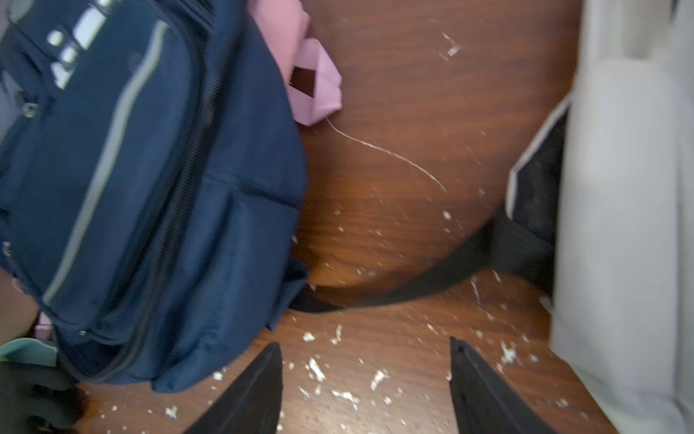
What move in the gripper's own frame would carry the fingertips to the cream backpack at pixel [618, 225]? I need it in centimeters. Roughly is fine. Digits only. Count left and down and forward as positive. (-14, -3, 5)
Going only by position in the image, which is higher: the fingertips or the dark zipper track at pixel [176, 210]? the dark zipper track at pixel [176, 210]
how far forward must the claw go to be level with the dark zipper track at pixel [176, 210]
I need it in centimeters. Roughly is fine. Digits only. 6
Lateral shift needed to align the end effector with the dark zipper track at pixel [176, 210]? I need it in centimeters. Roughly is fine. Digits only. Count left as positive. 10
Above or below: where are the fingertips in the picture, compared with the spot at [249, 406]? above
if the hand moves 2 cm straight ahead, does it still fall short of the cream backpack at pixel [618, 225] yes
